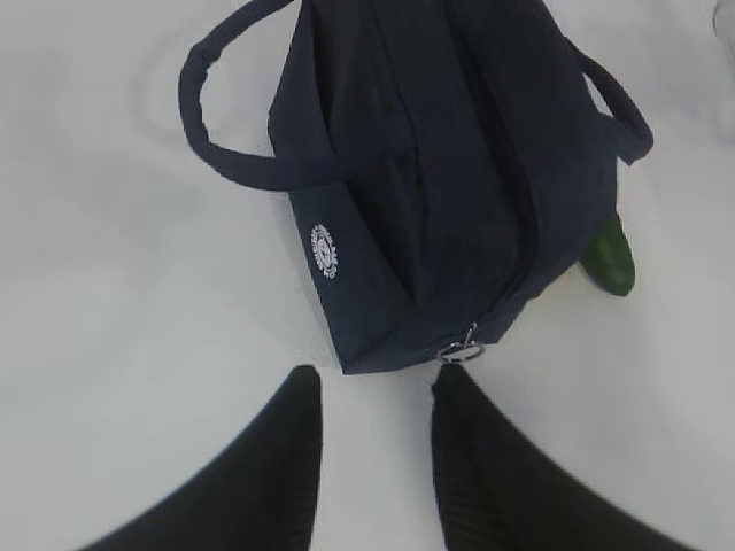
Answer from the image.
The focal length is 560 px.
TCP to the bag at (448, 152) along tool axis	138 millimeters
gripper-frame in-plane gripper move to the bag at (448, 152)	right by 30 millimeters, then up by 32 millimeters
